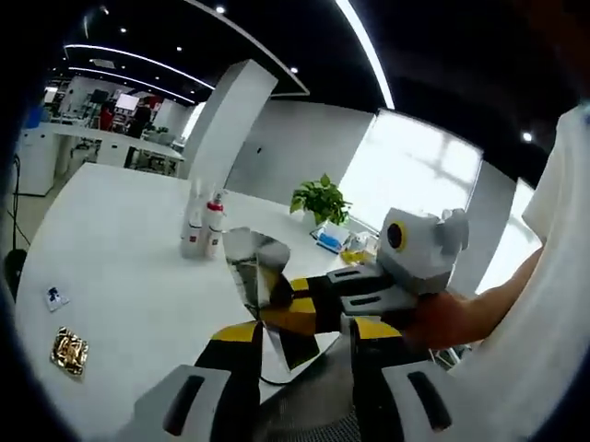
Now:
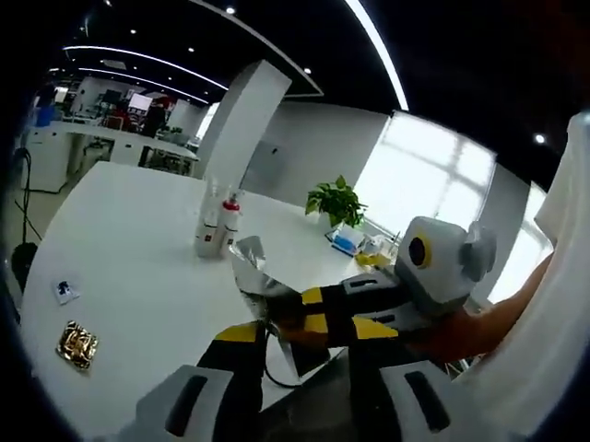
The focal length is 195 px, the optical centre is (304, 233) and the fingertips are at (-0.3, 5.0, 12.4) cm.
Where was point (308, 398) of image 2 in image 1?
[300, 394]
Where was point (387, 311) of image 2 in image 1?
[371, 294]
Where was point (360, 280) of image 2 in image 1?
[345, 271]
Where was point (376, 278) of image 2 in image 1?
[359, 269]
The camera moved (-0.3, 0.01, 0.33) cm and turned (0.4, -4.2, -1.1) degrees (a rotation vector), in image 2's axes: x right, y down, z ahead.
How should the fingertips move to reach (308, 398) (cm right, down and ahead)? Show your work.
Same point in image 1: (300, 394)
Lens distortion: too large to triangulate
Depth ≈ 20.6 cm
Right of the camera ≈ 0.6 cm
Down from the camera ≈ 23.7 cm
From the fingertips = (right, down, depth) - fingertips = (0.6, 23.7, 20.6) - (-0.3, 5.0, 12.4) = (0.9, 18.7, 8.2) cm
Between the fingers? no
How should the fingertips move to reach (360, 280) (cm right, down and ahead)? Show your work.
Same point in image 1: (345, 271)
Lens distortion: small
Without the rotation = (345, 271) rotated by (-0.4, 4.2, 1.1) degrees = (359, 274)
Parallax in y = 274 - 280 = -6 px, too small to triangulate
Depth ≈ 17.8 cm
Right of the camera ≈ 5.4 cm
Down from the camera ≈ 4.5 cm
From the fingertips = (right, down, depth) - fingertips = (5.4, 4.5, 17.8) - (-0.3, 5.0, 12.4) = (5.7, -0.5, 5.4) cm
Between the fingers? no
